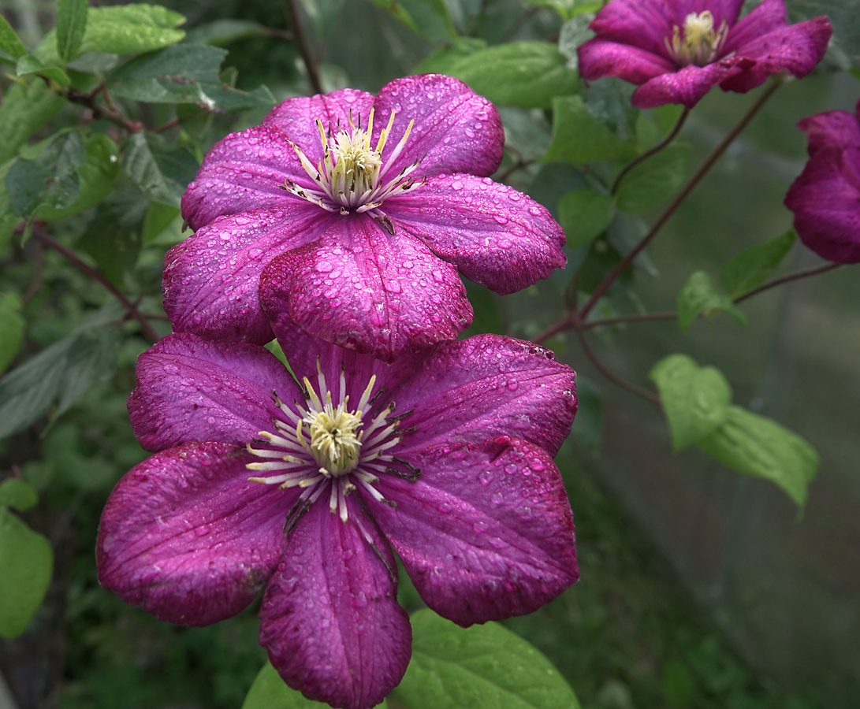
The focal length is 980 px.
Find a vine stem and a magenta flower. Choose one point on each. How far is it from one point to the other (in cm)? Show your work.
Vine stem: pixel (679, 199), depth ≈ 39.3 cm
Magenta flower: pixel (357, 222), depth ≈ 28.8 cm
Offset in the image plane ≈ 12.4 cm
Depth offset = 39.3 - 28.8 = 10.5 cm
Straight-line distance = √(offset in the image plane² + depth offset²) = √(12.4² + 10.5²) = 16.2 cm
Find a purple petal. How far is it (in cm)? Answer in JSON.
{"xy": [366, 290], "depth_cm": 25.4}
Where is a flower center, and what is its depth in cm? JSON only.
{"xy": [331, 447], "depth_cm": 26.8}
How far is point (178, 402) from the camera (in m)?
0.273
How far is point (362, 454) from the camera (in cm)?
28.3
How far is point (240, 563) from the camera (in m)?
0.255
